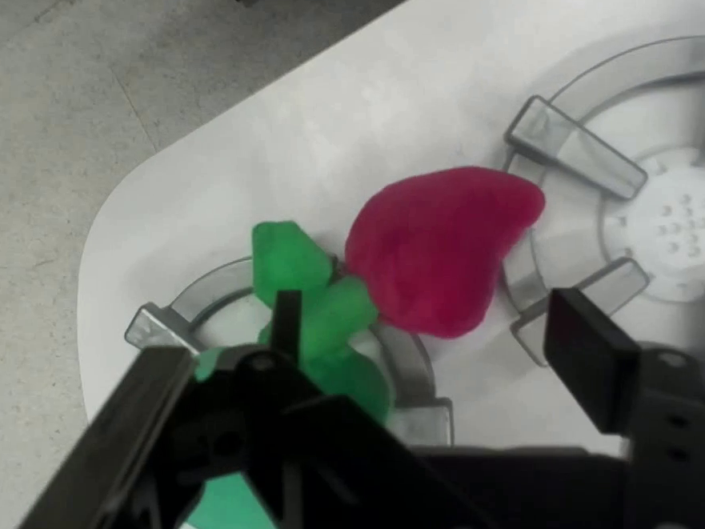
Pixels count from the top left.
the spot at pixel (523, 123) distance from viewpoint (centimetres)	20.6
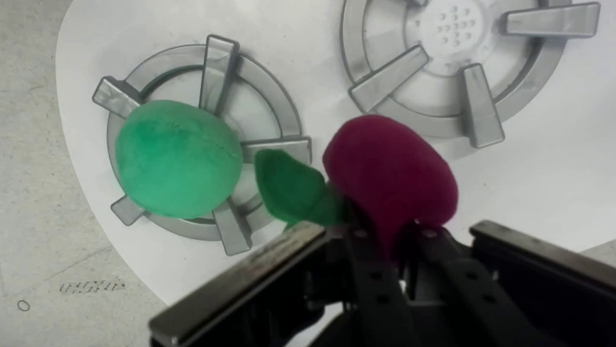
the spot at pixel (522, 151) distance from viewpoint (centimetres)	25.1
